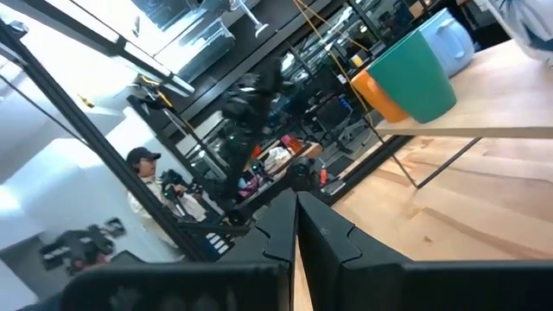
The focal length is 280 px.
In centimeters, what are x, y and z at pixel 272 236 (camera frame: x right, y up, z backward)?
(0.0, -2.0, -6.9)

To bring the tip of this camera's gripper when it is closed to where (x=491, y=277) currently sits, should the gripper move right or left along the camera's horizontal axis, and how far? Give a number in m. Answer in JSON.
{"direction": "right", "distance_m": 0.017}

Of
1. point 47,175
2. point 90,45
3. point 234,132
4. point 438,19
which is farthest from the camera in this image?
point 47,175

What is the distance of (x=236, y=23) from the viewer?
4.717m

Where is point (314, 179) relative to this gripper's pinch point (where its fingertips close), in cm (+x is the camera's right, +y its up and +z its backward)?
(9.7, -5.1, -66.2)

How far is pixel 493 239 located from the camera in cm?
32.8

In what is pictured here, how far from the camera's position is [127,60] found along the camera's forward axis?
2.554 m

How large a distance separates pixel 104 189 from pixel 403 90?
11.949 ft

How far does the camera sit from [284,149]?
235.6 cm

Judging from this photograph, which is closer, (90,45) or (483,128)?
(483,128)

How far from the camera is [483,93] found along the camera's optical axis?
0.312 m

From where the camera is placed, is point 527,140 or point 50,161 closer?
point 527,140

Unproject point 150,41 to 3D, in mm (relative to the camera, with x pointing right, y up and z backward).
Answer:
(-1556, 1419, -3512)

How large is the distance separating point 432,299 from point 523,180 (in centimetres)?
45.6

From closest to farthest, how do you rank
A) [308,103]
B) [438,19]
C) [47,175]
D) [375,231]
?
[438,19], [375,231], [47,175], [308,103]

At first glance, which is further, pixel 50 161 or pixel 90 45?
pixel 50 161

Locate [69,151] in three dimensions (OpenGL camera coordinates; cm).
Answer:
(-239.0, 2.7, -324.8)

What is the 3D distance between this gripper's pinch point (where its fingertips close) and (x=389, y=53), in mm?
292

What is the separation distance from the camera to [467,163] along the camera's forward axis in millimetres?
490

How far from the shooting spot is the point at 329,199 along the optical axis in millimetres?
763

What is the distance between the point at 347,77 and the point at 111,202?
3.832m

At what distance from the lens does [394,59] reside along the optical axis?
331mm

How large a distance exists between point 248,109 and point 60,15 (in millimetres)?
1645

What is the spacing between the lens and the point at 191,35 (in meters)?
3.934

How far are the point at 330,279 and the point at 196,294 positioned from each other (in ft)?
0.139

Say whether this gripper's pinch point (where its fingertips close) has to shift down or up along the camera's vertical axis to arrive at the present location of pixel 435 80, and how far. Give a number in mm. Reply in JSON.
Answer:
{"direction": "up", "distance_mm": 106}

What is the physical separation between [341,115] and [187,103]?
8.500 ft
